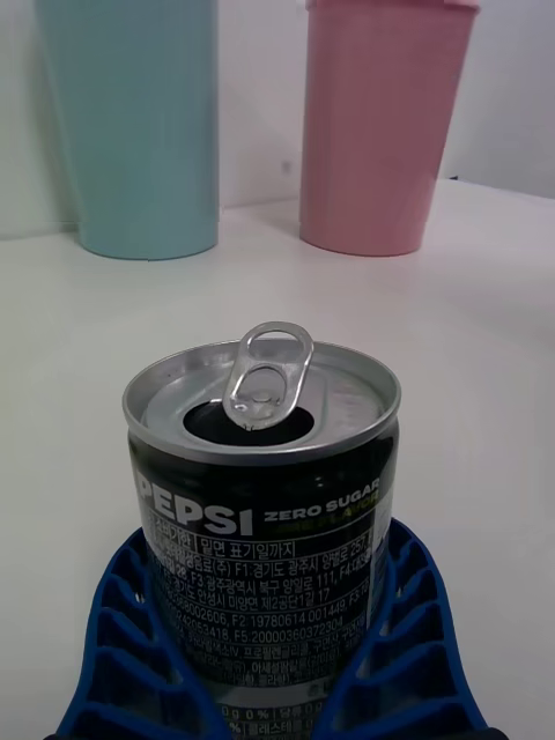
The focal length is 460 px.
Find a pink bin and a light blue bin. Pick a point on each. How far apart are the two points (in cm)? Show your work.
Pink bin: at (380, 98), depth ≈ 42.0 cm
Light blue bin: at (138, 106), depth ≈ 38.6 cm
Gap in the image plane ≈ 21.8 cm
Depth gap = 42.0 − 38.6 = 3.4 cm
Distance = √(gap in the image plane² + depth gap²) = √(21.8² + 3.4²) = 22.1 cm
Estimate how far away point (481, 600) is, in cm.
16.6
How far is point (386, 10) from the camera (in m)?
0.382
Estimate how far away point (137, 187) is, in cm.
42.3
